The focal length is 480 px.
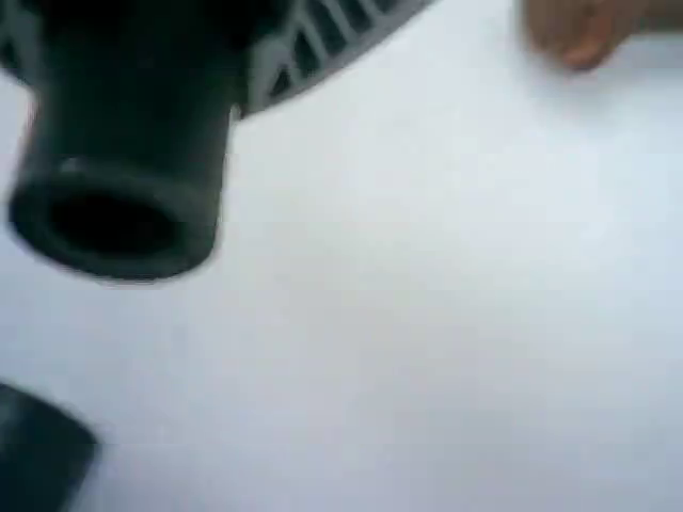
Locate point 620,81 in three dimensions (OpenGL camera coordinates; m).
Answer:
(0.086, 0.050, -0.147)

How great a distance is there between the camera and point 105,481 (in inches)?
9.59

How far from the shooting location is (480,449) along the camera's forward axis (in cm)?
19.7

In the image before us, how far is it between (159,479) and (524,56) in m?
0.24

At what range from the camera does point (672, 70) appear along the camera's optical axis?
0.14 metres

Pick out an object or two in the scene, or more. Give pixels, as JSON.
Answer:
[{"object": "black sleeve", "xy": [117, 202]}]

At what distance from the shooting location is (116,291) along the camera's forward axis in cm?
20.8

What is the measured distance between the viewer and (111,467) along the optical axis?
0.787 feet

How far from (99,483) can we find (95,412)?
4.3 centimetres

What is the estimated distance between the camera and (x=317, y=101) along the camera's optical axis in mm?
167

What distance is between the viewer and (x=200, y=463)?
0.747 ft

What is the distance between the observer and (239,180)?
0.18m

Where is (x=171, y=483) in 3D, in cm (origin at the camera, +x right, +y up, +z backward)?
(-7.9, -11.4, -23.5)

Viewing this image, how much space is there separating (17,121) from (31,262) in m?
0.06
